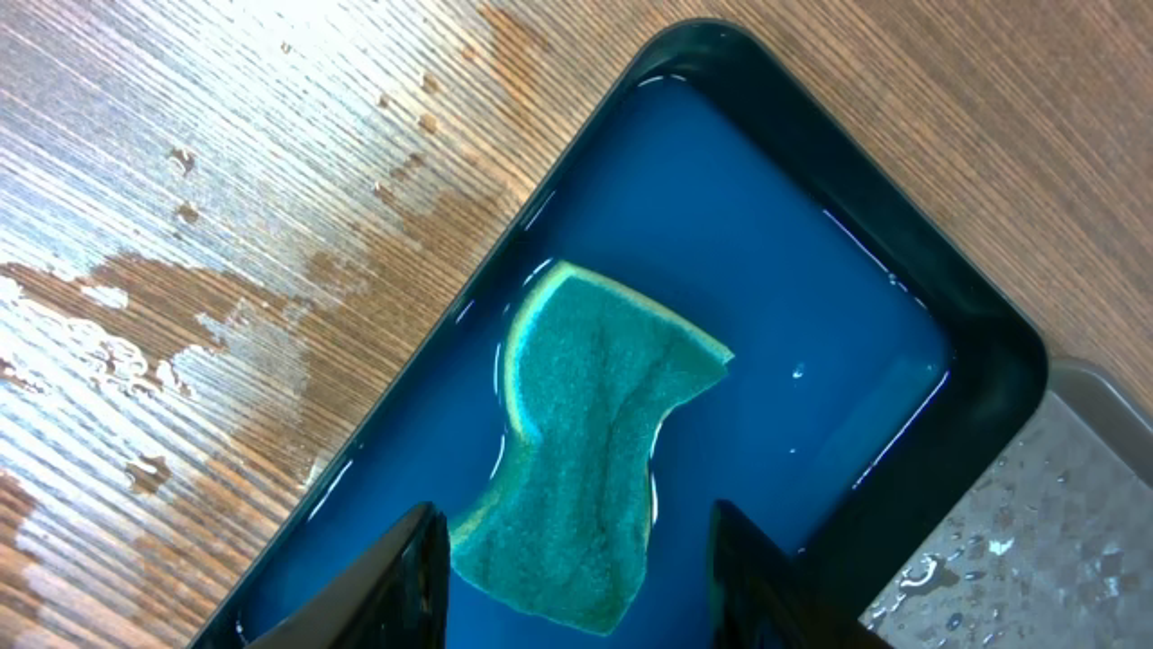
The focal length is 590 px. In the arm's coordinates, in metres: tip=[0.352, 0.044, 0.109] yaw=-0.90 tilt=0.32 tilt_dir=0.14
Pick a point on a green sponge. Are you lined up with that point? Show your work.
Green sponge: pixel (606, 361)
Going straight down, the gripper lands at: (525, 379)
Error right in the image ≈ 0.025 m
Error up in the image ≈ 0.006 m
Image right, in the arm's axes = (cos(yaw), sin(yaw)) = (cos(-0.90), sin(-0.90)) = (0.622, -0.783)
Image up, in the arm's axes = (-sin(yaw), cos(yaw)) = (0.783, 0.622)
Move = error right × image right + error up × image up = 0.025 × (0.622, -0.783) + 0.006 × (0.783, 0.622) = (0.020, -0.016) m
Goal = tip + move = (0.352, 0.044) + (0.020, -0.016) = (0.372, 0.028) m
Distance to move = √(0.020² + (-0.016)²) = 0.026 m
Lined up (within 0.02 m)? 0.026 ≥ 0.02, so no
